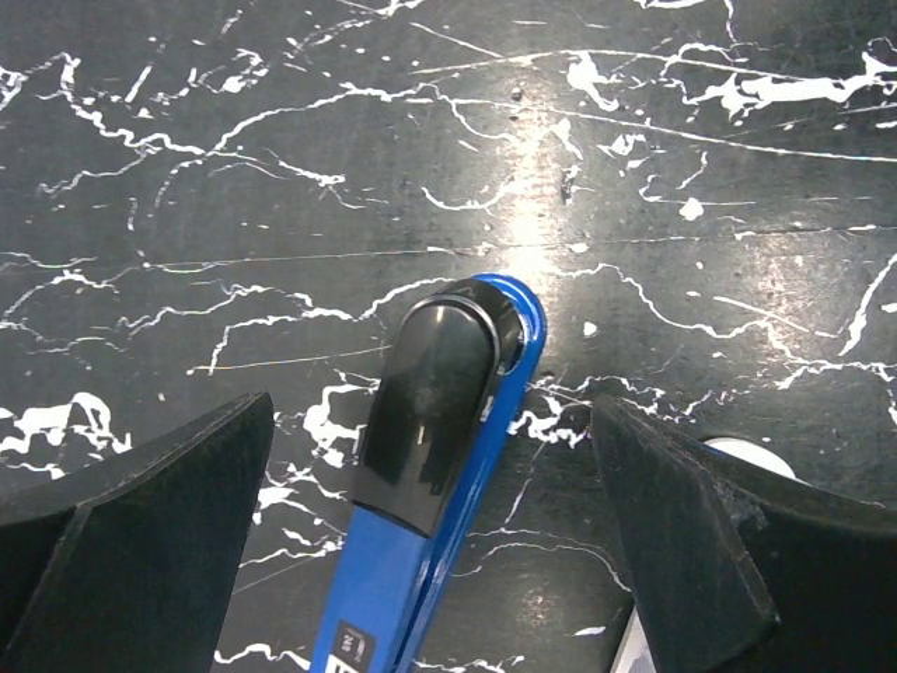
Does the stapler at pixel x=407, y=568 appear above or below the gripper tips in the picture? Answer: Below.
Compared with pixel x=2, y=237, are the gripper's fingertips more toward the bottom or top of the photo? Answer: Bottom.
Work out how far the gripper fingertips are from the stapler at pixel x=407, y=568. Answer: 44 mm.
